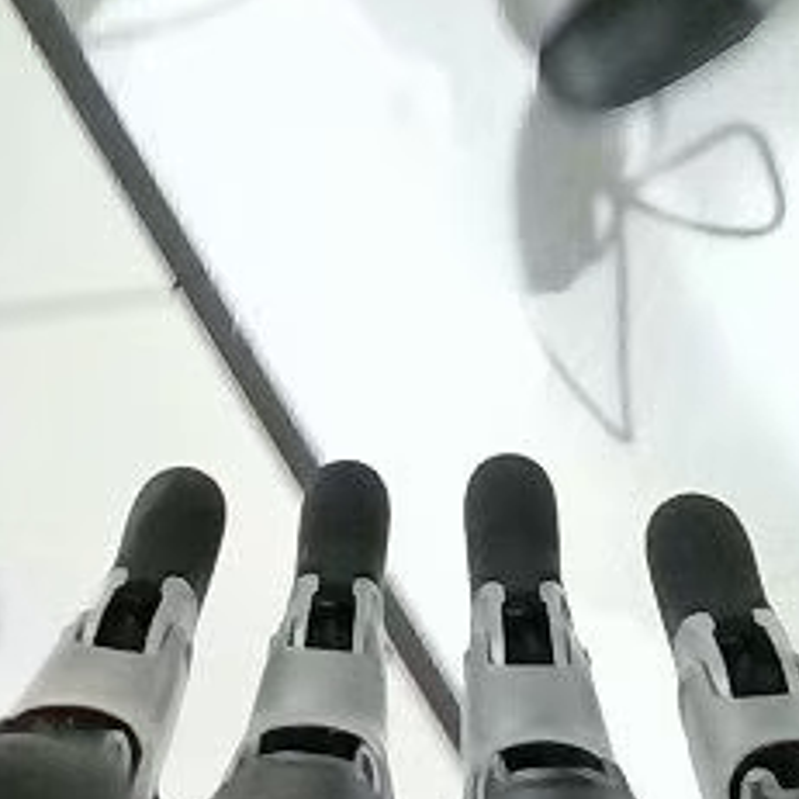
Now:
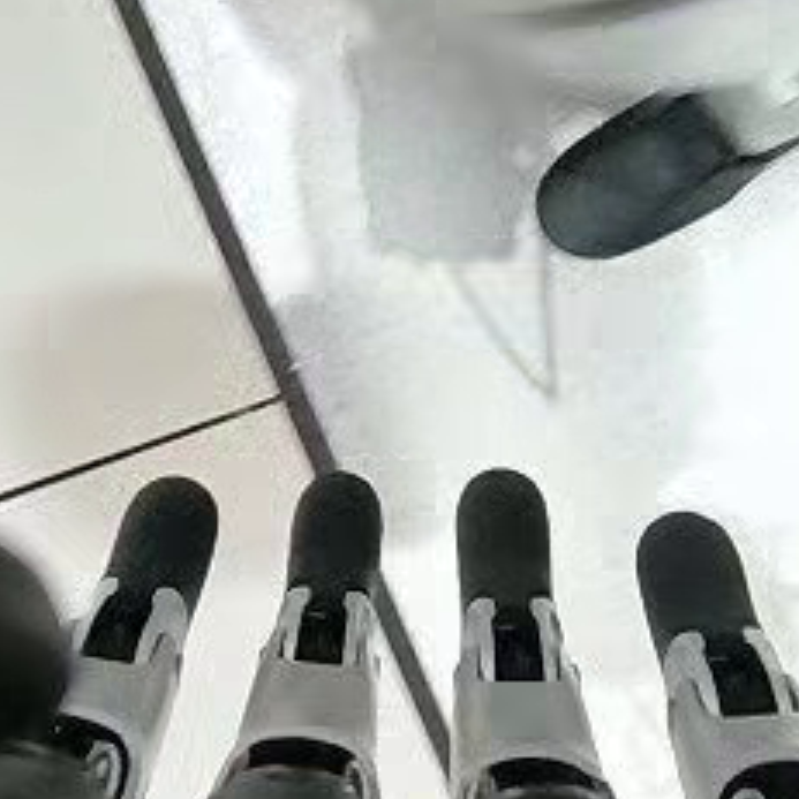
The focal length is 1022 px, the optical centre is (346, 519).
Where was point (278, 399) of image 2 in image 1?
[190, 290]
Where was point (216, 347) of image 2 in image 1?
[111, 234]
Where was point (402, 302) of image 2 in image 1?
[313, 191]
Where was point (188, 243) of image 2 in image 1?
[78, 142]
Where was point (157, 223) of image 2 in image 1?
[40, 119]
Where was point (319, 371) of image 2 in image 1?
[244, 274]
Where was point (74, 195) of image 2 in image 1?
out of view
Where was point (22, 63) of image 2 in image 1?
out of view
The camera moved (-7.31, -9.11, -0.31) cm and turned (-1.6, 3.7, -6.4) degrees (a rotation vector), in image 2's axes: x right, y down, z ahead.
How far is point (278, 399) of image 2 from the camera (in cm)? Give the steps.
Match in image 1: (190, 290)
Lens distortion: small
Corrected for the turn = (190, 290) rotated by (1.6, -3.7, 6.4) degrees = (149, 237)
Parallax in y = 237 - 399 = -162 px
Pixels from centre = 237 - 519 = -282 px
Depth = (focal length × move down - pixels from centre × move ahead) / parallax = (1022 × (-9.11) - (-282) × (-0.31)) / (-162) = (-9310.42 - 87.42) / (-162) = -9397.84 / (-162) = 58.0 cm
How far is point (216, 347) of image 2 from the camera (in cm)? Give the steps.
Match in image 1: (111, 234)
Lens distortion: small
Corrected for the turn = (111, 234) rotated by (1.6, -3.7, 6.4) degrees = (74, 169)
Parallax in y = 169 - 347 = -178 px
Pixels from centre = 169 - 519 = -350 px
Depth = (focal length × move down - pixels from centre × move ahead) / parallax = (1022 × (-9.11) - (-350) × (-0.31)) / (-178) = (-9310.42 - 108.5) / (-178) = -9418.92 / (-178) = 52.9 cm
